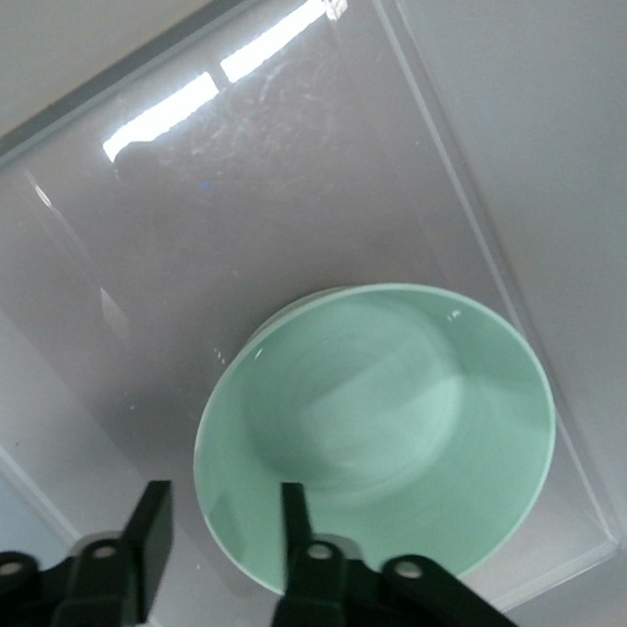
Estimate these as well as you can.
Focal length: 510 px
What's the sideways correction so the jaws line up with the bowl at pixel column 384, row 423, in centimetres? About 6.4 centimetres right, I think.
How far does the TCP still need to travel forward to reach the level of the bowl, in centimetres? About 5.1 centimetres along the axis.
